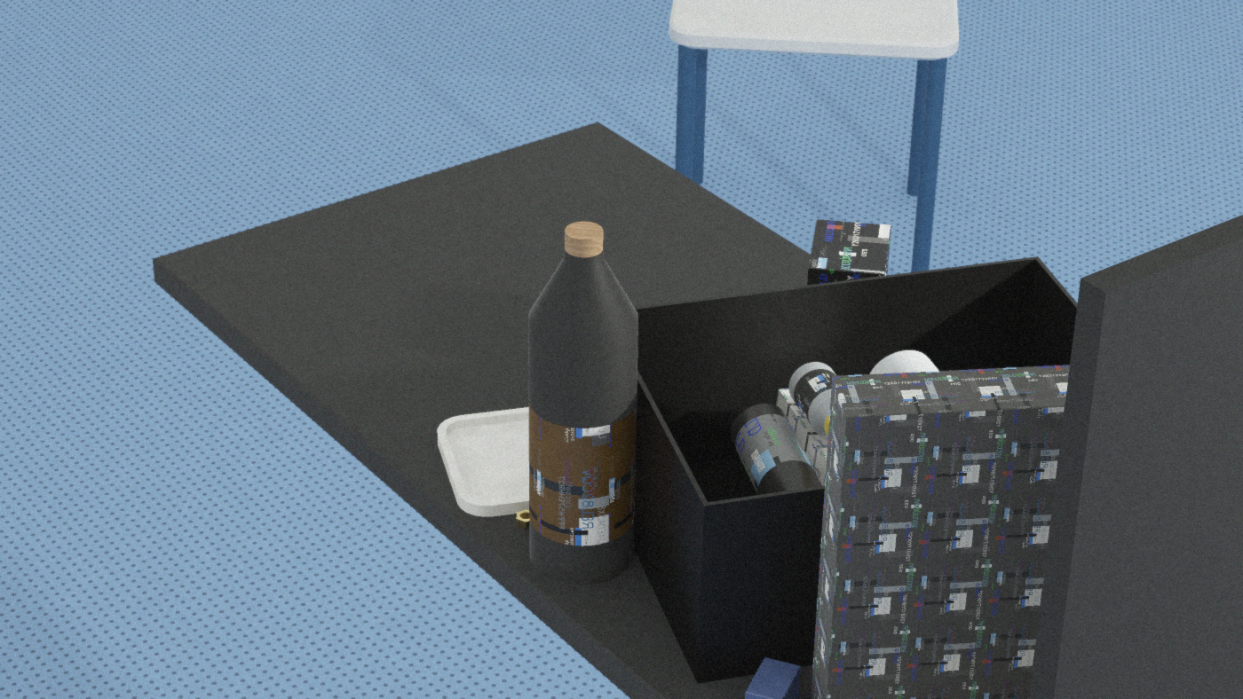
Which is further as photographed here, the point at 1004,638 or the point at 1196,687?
the point at 1004,638

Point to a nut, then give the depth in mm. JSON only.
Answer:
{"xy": [523, 519], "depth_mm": 2191}

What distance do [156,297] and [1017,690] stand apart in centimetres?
238.9

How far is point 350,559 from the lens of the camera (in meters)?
3.48

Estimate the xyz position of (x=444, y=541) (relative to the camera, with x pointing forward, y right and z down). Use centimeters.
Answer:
(351.5, -24.3, 26.4)

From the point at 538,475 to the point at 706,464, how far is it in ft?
0.77

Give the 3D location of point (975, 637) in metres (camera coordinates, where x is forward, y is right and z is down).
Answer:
(1.921, 0.265, 0.216)

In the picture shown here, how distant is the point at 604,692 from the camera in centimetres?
323.9

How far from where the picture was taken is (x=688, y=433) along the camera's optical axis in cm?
226.0

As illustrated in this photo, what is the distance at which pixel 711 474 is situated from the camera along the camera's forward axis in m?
2.26

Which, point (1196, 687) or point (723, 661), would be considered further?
point (723, 661)

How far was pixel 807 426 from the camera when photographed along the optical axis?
2.15 metres

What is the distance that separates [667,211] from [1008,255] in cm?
164.9

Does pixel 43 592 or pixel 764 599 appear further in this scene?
pixel 43 592

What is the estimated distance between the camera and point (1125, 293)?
1.44 metres

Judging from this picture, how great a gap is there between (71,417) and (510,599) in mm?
792

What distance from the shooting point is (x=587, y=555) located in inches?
83.09

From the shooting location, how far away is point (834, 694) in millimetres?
1934
